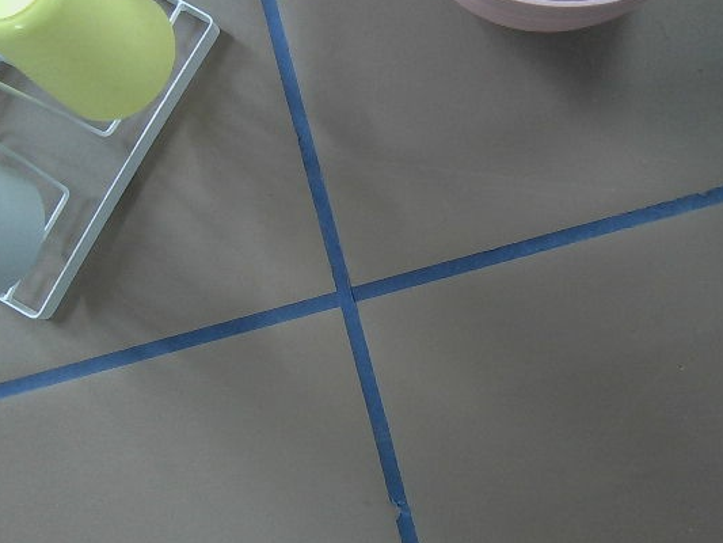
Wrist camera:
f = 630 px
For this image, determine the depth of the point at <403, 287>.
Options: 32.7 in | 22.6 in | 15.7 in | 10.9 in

15.7 in

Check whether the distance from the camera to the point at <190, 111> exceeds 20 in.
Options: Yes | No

No

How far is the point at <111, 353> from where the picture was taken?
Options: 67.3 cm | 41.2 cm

41.2 cm

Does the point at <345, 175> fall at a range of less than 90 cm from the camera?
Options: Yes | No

Yes

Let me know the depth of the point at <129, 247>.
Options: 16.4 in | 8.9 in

16.4 in

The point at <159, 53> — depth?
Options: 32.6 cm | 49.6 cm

32.6 cm

